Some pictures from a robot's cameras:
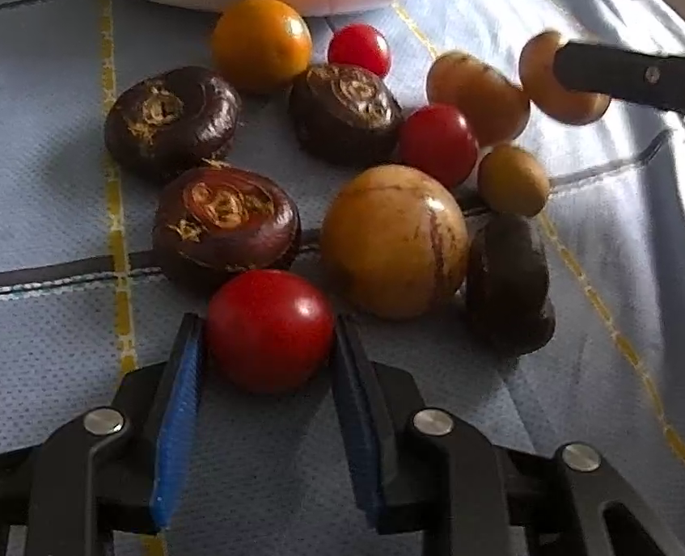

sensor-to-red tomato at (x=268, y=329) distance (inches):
4
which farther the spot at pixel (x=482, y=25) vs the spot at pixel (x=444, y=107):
spot at pixel (x=482, y=25)
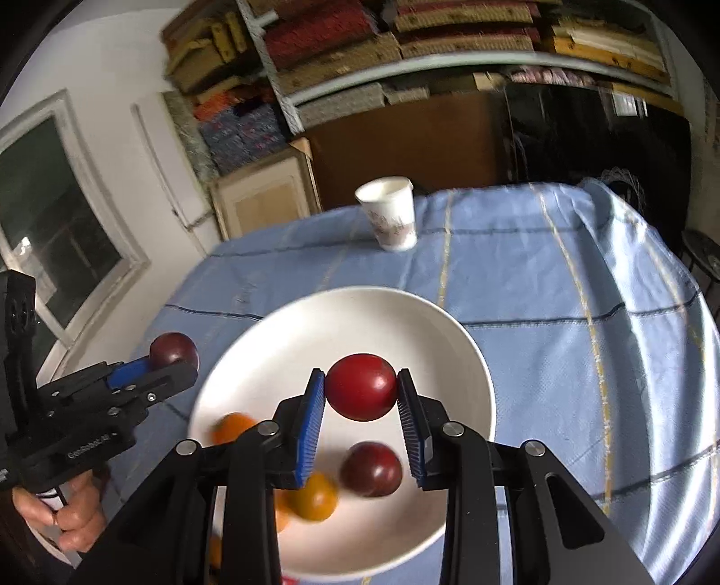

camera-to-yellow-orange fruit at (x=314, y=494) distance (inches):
6
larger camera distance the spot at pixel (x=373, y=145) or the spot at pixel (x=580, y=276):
spot at pixel (x=373, y=145)
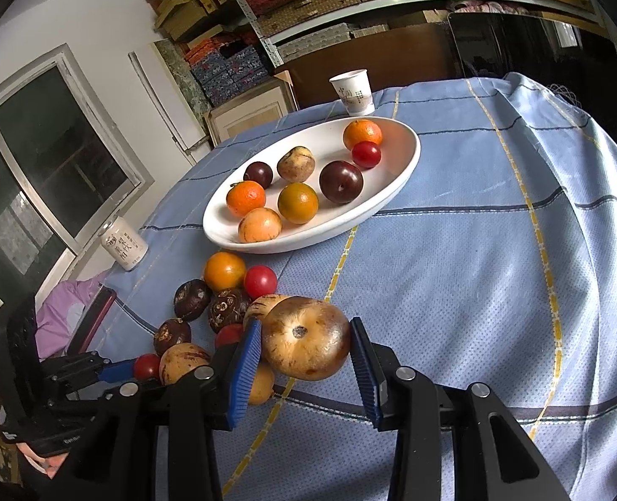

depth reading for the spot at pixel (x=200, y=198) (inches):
18
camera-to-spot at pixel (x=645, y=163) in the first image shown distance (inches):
9
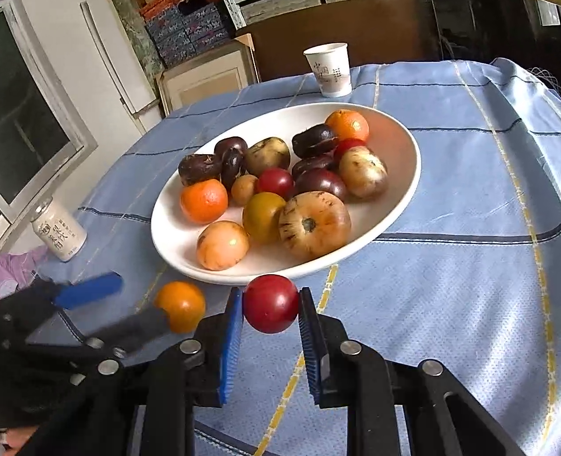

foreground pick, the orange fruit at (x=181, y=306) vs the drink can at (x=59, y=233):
orange fruit
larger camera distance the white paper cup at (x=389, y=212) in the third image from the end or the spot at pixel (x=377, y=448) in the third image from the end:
white paper cup at (x=389, y=212) in the third image from the end
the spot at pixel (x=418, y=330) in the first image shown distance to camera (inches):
6
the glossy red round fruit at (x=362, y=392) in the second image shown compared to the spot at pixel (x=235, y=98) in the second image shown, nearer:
glossy red round fruit at (x=362, y=392) in the second image shown
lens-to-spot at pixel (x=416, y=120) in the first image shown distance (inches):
7
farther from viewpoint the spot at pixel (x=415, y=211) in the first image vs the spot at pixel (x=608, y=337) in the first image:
spot at pixel (x=608, y=337) in the first image
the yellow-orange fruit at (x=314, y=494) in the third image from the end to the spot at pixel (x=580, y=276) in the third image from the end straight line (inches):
13
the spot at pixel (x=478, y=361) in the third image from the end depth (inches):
7
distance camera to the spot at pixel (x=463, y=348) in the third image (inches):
5
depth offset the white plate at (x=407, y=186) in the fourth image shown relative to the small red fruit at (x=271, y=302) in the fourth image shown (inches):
2
